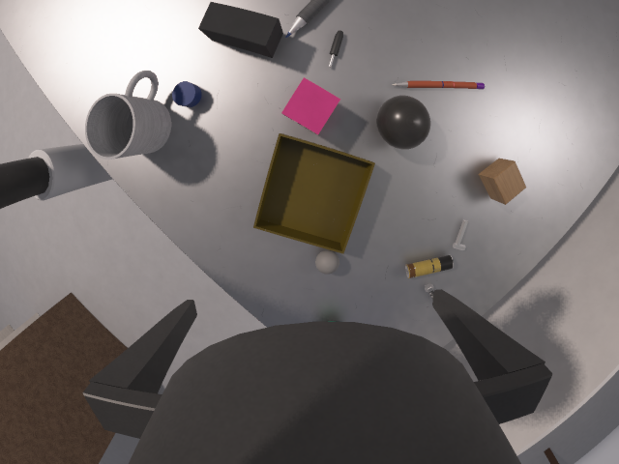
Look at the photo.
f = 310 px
- Compute the depth of the ball at column 403, row 122 in camera coordinates. Give it in mm.
- 315 mm
- Given 600 mm, is the tray at column 312, row 193 nearer the camera than that? Yes or no?
- yes
- Would the block at column 310, row 105 be more than 150 mm from the camera in this shot? Yes or no?
- yes
- Report the depth value at the plug at column 336, row 45. Give it in mm.
- 338 mm
